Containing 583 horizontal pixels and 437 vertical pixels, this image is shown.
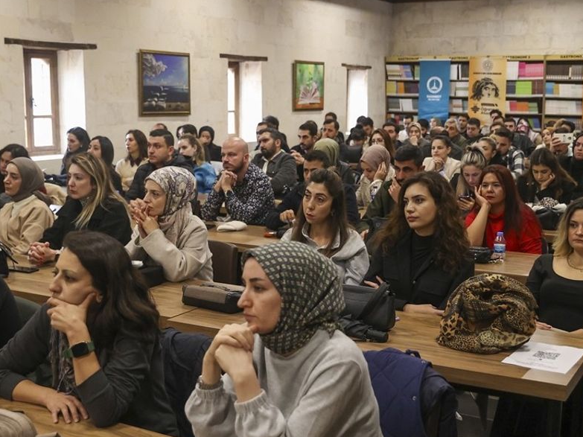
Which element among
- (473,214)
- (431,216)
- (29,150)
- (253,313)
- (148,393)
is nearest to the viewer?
(253,313)

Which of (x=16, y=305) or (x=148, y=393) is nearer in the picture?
(x=148, y=393)

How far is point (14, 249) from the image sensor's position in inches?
193

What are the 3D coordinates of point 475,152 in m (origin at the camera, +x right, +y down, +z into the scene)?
(1.43, -0.51, 6.13)

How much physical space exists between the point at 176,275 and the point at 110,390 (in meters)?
1.77

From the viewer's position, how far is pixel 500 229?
4.80m

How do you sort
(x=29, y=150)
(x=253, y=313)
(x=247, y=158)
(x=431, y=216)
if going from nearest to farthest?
1. (x=253, y=313)
2. (x=431, y=216)
3. (x=247, y=158)
4. (x=29, y=150)

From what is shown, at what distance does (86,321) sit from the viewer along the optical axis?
2.39 m

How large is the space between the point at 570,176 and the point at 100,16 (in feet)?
20.3

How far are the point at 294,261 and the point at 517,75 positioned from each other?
14.5 m

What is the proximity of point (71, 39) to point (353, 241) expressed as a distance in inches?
263

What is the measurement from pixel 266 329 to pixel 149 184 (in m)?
2.26

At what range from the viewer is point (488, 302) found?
9.42 feet

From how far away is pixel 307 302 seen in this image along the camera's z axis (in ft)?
6.59

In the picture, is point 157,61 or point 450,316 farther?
point 157,61

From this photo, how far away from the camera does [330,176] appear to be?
416 centimetres

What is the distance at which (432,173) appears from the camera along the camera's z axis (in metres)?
3.93

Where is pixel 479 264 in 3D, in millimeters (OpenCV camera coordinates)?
(1044, 257, 4400)

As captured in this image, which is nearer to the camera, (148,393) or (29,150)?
(148,393)

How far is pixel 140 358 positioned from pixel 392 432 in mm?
772

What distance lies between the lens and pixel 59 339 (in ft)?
8.02

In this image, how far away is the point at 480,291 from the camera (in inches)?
115

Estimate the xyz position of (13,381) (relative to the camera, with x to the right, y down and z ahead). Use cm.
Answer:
(-85, 50, 245)
